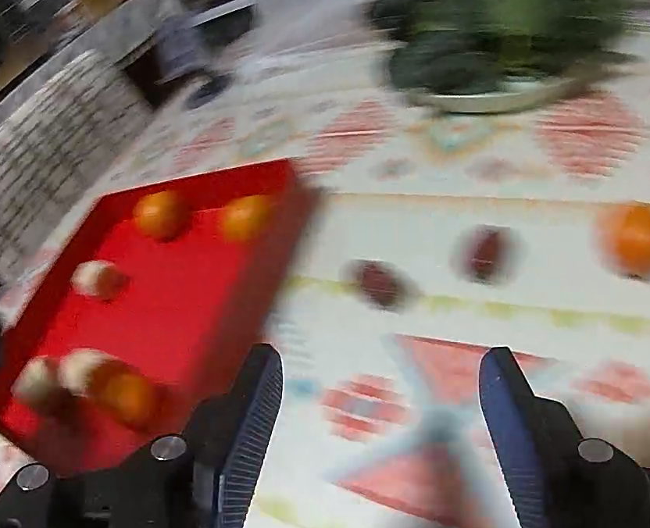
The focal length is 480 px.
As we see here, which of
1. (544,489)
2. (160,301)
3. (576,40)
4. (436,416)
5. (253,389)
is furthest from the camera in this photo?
(160,301)

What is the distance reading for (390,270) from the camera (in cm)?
24.0

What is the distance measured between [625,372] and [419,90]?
0.248 m

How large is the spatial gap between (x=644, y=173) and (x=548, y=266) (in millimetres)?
88

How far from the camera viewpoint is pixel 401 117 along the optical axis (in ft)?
1.186

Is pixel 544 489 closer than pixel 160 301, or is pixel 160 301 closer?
pixel 544 489

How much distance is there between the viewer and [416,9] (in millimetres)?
342

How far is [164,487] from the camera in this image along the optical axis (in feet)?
0.234

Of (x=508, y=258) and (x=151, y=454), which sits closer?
(x=151, y=454)

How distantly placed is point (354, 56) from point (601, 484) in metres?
0.496

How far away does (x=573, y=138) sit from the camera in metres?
0.267

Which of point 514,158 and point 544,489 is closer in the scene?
point 544,489

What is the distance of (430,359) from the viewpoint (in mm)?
214

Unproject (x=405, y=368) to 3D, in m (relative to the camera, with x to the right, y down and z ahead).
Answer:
(0.037, 0.049, 0.218)

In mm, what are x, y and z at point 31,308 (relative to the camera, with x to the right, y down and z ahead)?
(-254, 41, 357)

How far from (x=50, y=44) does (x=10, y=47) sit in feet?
0.495

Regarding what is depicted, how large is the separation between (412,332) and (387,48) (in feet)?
1.162

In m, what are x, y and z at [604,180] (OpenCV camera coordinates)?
(0.157, -0.046, 0.235)

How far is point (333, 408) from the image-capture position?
8.63 inches

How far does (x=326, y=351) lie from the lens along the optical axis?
243 millimetres

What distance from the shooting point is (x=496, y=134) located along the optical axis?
30.1cm

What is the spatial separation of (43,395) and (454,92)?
0.354 metres

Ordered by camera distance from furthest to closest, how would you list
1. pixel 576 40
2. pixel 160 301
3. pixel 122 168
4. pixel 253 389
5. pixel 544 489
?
pixel 122 168
pixel 160 301
pixel 576 40
pixel 253 389
pixel 544 489
